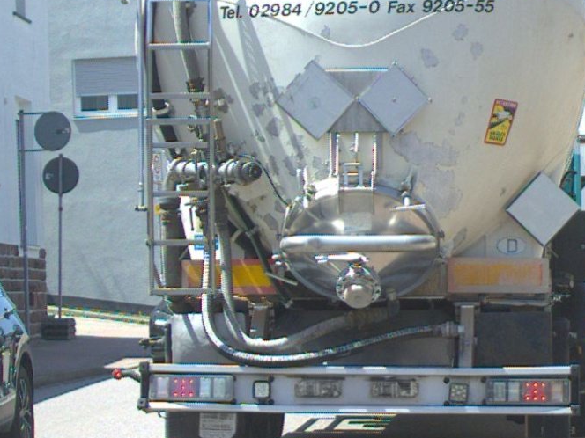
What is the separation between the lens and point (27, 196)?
45.4m

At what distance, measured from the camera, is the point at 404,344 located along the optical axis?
51.7 ft

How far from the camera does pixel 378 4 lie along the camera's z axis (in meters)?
15.6

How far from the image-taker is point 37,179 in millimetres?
46395

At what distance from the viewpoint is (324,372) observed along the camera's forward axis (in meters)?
15.6

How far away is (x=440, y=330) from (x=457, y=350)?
0.17 metres

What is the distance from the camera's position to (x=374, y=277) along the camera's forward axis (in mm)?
15532

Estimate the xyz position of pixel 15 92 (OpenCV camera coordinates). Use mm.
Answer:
(-4132, -1868, 45211)

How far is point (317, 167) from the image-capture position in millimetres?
15736

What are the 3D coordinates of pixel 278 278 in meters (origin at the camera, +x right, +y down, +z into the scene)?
(-0.08, 0.32, 16.34)

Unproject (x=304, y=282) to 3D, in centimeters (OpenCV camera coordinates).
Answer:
(6, 33, 1602)

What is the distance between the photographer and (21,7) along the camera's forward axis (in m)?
45.5

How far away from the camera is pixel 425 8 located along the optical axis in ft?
51.3
